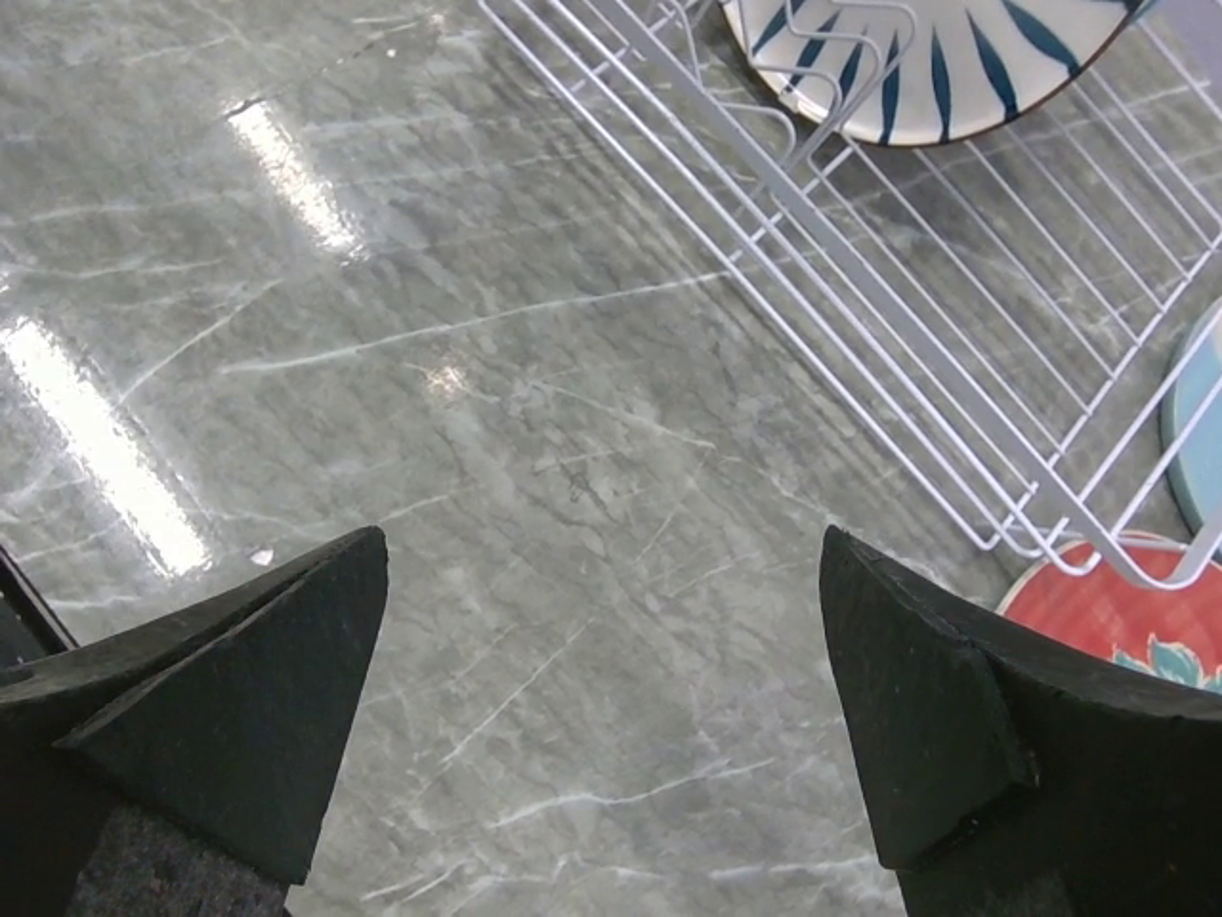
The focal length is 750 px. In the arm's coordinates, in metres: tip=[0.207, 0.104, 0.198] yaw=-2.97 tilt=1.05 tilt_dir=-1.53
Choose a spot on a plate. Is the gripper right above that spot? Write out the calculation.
Plate: at (978, 62)
Going straight down, the gripper lands at: (523, 564)
Gap right in the picture: about 0.195 m
Gap up in the picture: about 0.226 m
Picture right, in the arm's axes = (cos(yaw), sin(yaw)) = (cos(-2.97), sin(-2.97)) = (-0.985, -0.171)
Picture up, in the arm's axes = (-sin(yaw), cos(yaw)) = (0.171, -0.985)
Move = gap right * picture right + gap up * picture up = 0.195 * (-0.985, -0.171) + 0.226 * (0.171, -0.985) = (-0.153, -0.256) m
Target = tip + move = (0.207, 0.104) + (-0.153, -0.256) = (0.054, -0.152) m
Distance to move = sqrt((-0.153)^2 + (-0.256)^2) = 0.298 m
Lined up (within 0.02 m)? 0.298 >= 0.02, so no
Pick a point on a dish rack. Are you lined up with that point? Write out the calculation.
Dish rack: at (982, 287)
Going straight down, the gripper lands at: (523, 564)
Gap right in the picture: about 0.253 m
Gap up in the picture: about 0.155 m
Picture right, in the arm's axes = (cos(yaw), sin(yaw)) = (cos(-2.97), sin(-2.97)) = (-0.985, -0.171)
Picture up, in the arm's axes = (-sin(yaw), cos(yaw)) = (0.171, -0.985)
Move = gap right * picture right + gap up * picture up = 0.253 * (-0.985, -0.171) + 0.155 * (0.171, -0.985) = (-0.223, -0.196) m
Target = tip + move = (0.207, 0.104) + (-0.223, -0.196) = (-0.016, -0.092) m
Distance to move = sqrt((-0.223)^2 + (-0.196)^2) = 0.297 m
Lined up (within 0.02 m)? 0.297 >= 0.02, so no
